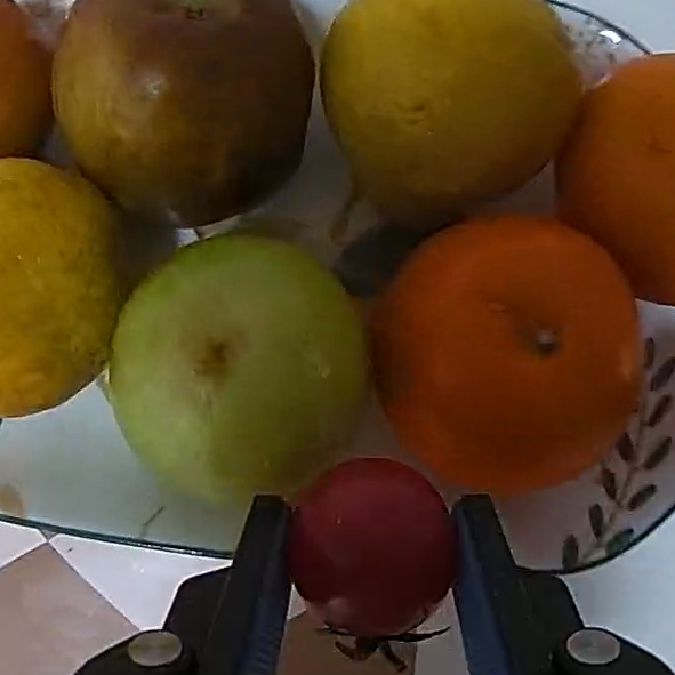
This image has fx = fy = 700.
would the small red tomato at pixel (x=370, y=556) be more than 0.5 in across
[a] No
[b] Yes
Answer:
b
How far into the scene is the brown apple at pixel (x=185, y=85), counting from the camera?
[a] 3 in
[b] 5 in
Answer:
b
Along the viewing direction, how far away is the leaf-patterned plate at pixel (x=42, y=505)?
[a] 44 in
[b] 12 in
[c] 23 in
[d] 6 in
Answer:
d
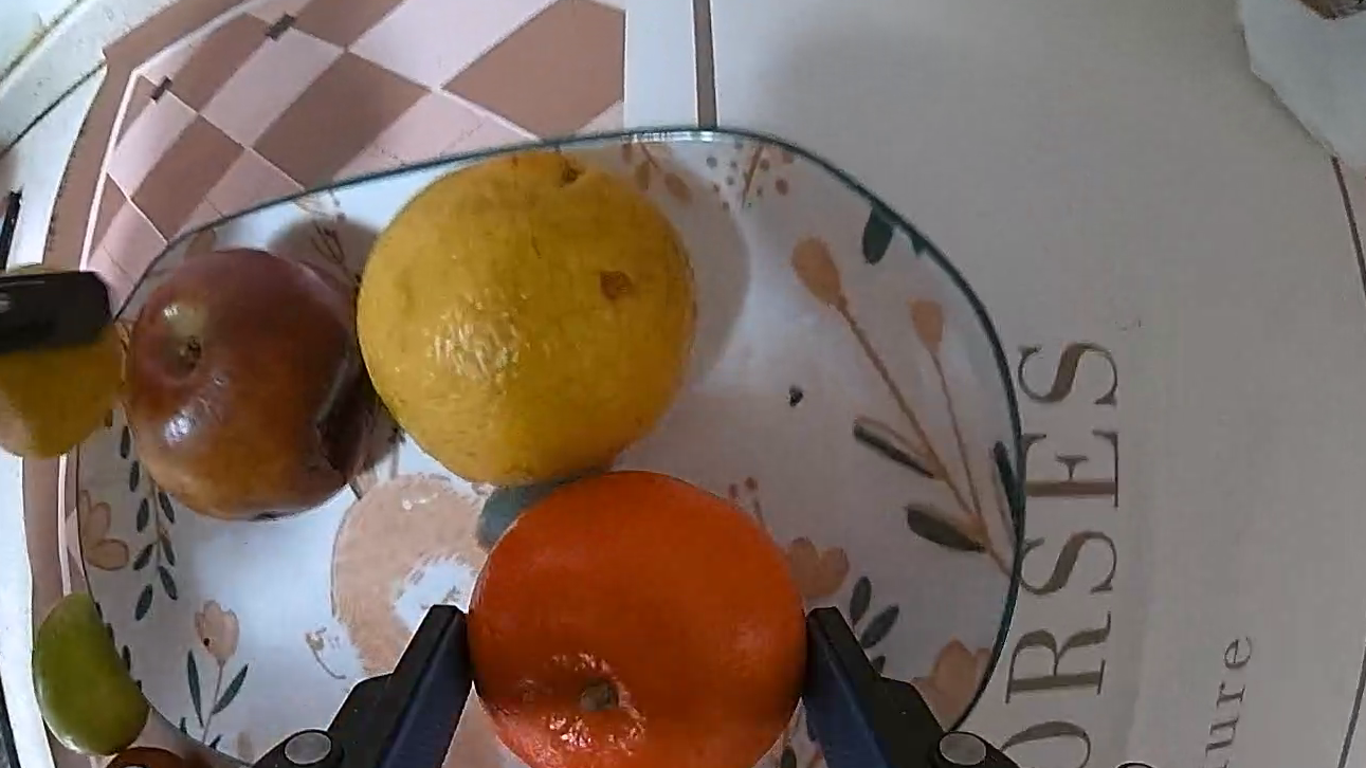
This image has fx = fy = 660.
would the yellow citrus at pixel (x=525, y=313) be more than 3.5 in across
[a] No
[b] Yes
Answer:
a
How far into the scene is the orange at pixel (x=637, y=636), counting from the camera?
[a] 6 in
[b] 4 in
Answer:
b
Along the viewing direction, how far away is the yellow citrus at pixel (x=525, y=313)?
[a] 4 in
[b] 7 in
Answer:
a
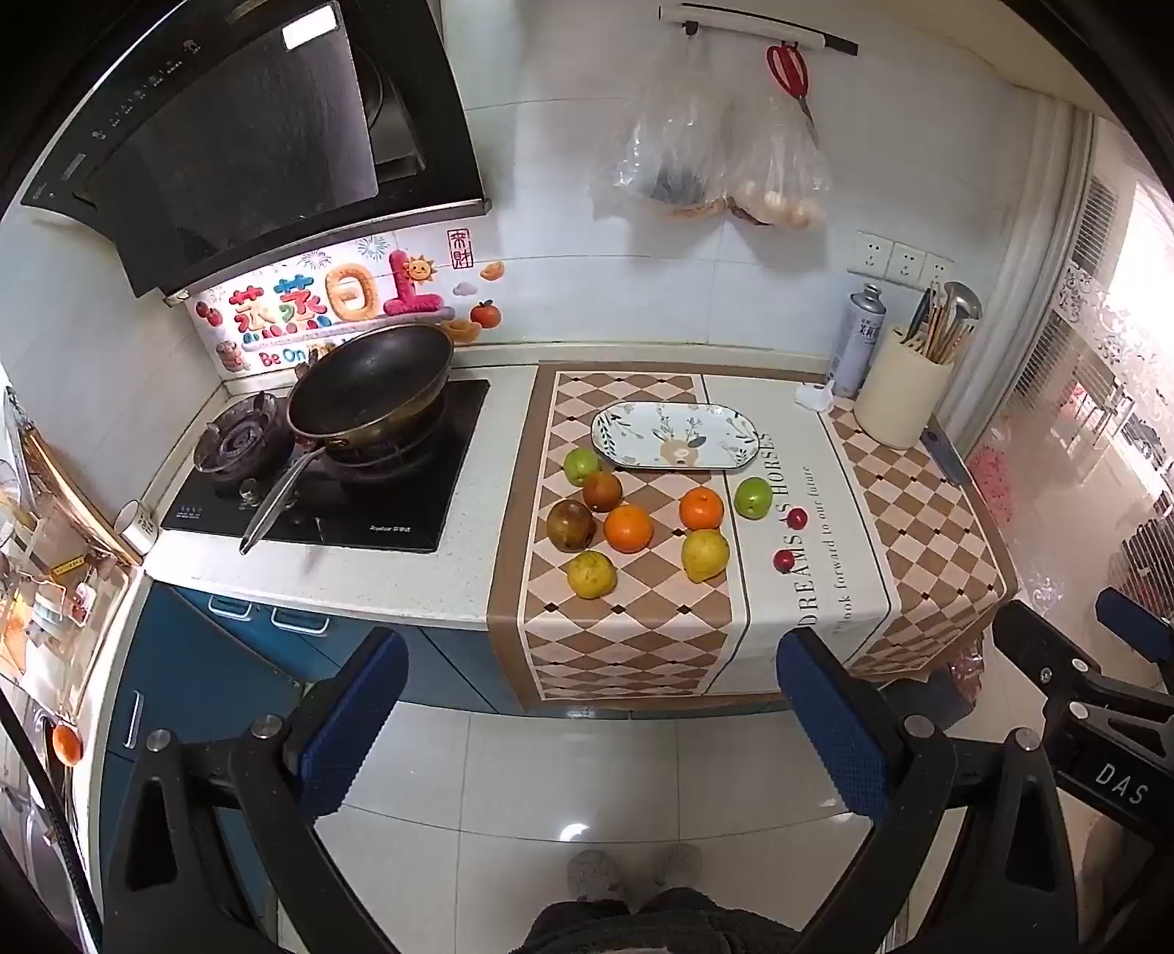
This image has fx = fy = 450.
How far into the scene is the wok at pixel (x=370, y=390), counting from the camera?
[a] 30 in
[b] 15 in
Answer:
a
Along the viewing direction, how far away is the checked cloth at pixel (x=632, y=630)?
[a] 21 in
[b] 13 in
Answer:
a
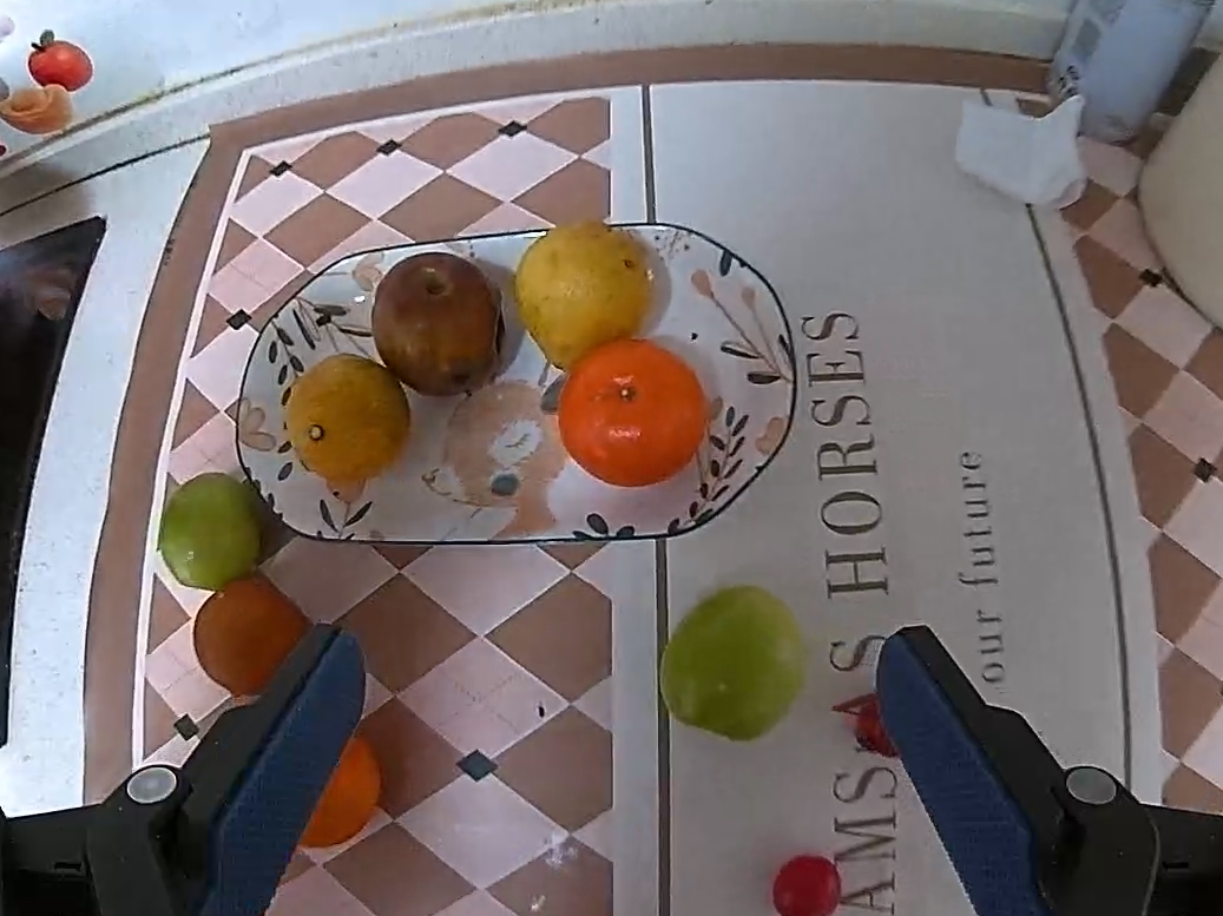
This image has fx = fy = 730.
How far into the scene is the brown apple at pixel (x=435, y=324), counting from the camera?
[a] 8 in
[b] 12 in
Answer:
b
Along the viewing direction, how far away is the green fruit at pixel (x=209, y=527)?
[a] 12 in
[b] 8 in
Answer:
a
